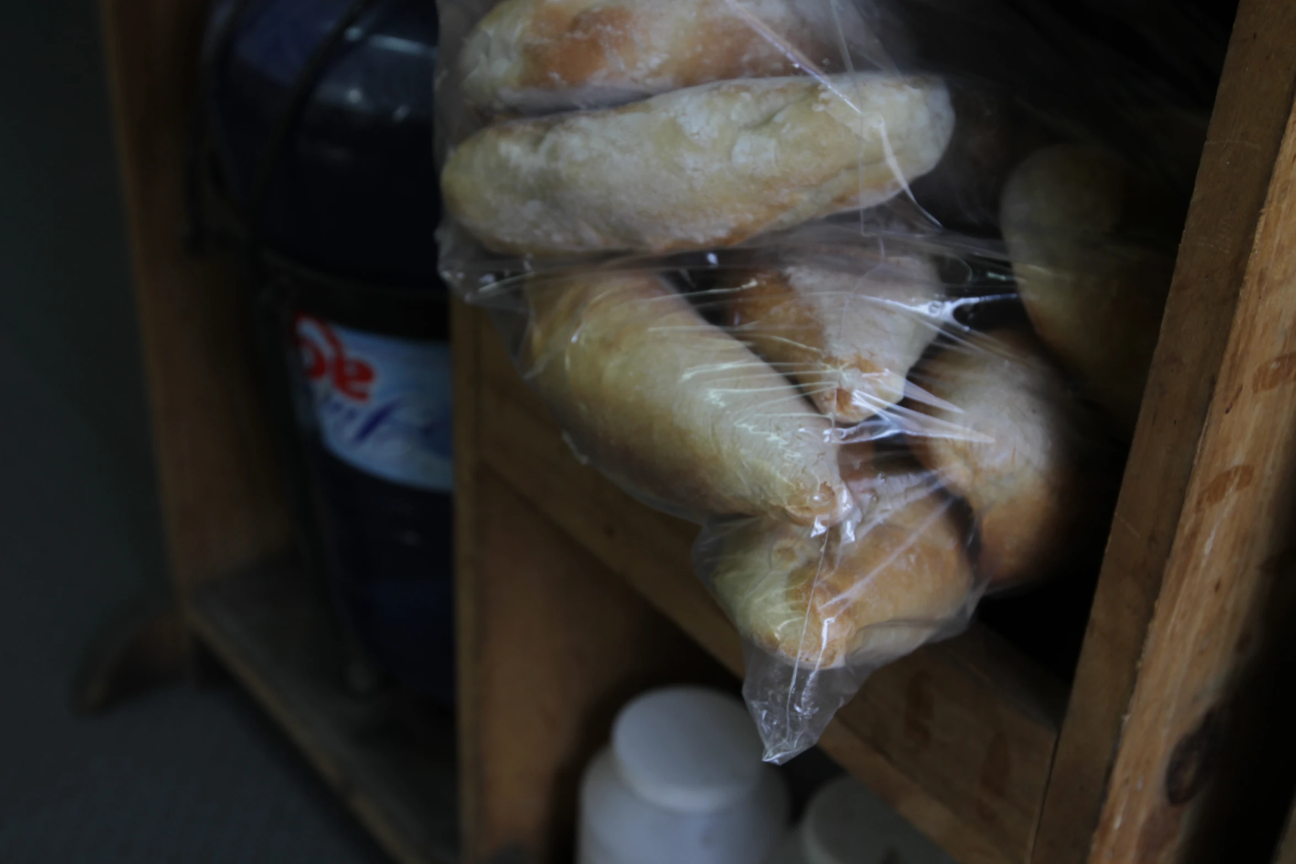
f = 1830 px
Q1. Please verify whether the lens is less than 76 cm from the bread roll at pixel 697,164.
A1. yep

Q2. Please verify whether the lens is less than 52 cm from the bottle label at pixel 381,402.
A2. nope

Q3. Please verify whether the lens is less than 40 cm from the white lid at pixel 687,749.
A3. nope

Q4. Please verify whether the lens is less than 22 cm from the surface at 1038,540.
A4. nope

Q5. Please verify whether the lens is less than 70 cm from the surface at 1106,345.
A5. yep

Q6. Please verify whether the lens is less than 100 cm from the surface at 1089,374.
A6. yep

